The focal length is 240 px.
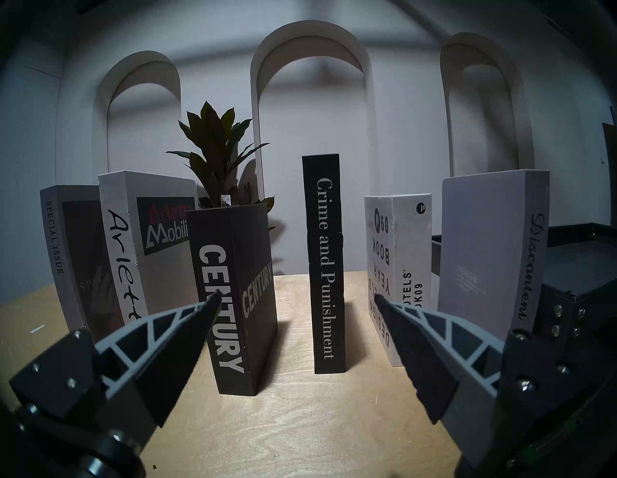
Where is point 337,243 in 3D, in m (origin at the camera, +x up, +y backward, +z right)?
(-0.007, -0.256, 0.038)

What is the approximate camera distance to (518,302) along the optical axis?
177 mm

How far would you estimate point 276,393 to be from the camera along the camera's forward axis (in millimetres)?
256

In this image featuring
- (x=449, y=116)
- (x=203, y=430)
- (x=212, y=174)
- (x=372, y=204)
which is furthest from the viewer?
(x=449, y=116)

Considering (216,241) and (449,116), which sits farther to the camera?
(449,116)

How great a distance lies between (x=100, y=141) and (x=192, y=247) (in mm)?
2160

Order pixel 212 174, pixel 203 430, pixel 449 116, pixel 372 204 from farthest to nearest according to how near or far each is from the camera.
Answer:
pixel 449 116, pixel 212 174, pixel 372 204, pixel 203 430

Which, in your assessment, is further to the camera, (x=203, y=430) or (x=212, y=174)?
(x=212, y=174)

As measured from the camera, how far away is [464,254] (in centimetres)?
27.0

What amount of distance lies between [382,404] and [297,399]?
0.093 m

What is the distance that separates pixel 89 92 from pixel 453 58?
2874mm

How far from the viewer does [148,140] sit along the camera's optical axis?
1663 mm

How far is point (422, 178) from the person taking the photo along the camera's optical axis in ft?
4.859

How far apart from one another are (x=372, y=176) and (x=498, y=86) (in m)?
1.372

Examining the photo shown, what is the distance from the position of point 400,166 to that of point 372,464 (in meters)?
1.577

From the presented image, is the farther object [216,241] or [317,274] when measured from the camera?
[317,274]

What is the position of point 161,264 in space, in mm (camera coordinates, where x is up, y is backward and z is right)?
(-35, -285, -179)

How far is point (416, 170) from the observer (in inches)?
58.04

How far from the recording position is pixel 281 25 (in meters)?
1.358

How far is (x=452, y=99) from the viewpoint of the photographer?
1.577 meters

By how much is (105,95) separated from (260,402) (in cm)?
240.3

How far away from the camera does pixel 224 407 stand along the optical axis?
0.775ft

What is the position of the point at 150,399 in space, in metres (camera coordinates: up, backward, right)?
(-0.051, -0.063, -0.048)
